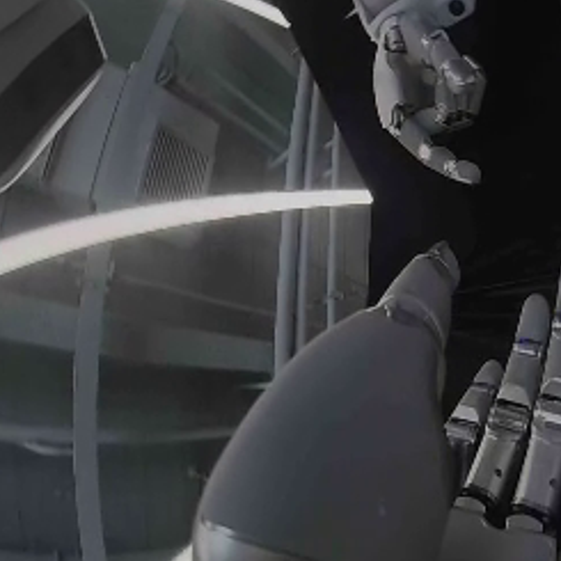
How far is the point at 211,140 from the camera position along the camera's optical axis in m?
2.76

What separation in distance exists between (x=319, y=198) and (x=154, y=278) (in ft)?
4.47

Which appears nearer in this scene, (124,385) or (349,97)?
(349,97)

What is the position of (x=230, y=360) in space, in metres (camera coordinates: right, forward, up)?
(-0.413, 2.503, -0.497)

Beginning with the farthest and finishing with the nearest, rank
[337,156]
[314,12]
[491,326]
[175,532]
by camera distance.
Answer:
[337,156]
[175,532]
[314,12]
[491,326]

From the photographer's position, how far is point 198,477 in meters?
2.36

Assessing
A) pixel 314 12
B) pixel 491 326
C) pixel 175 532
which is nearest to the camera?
pixel 491 326

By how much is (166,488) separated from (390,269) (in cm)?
217.4

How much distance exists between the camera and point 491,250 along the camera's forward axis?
997 millimetres

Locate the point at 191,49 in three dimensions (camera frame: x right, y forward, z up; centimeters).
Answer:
(-98.1, 285.2, 177.9)

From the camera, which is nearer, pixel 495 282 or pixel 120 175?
pixel 495 282

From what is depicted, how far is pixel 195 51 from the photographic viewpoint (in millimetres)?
2874

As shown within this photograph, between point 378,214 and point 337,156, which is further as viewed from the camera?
point 337,156

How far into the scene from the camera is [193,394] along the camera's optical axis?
7.927ft

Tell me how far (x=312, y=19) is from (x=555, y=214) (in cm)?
135.9

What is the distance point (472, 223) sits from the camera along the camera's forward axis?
3.563 feet

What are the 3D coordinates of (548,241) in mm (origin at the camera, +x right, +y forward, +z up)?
(908, 803, 135)

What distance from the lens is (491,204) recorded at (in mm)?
1022

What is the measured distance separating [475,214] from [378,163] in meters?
0.59

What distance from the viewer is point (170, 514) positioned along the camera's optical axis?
2249 mm

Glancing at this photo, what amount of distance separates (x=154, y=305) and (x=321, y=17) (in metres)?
1.94

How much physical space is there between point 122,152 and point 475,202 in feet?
8.30

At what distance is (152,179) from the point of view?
251.1cm
